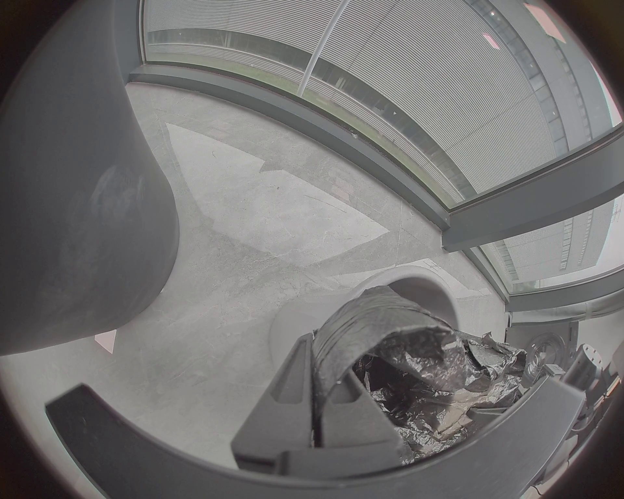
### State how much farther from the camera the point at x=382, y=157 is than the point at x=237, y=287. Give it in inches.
6.0

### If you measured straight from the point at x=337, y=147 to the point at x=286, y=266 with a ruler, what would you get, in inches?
13.9

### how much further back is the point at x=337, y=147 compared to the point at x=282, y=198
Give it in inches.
2.8

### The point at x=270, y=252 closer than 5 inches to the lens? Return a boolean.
False

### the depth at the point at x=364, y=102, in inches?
13.6

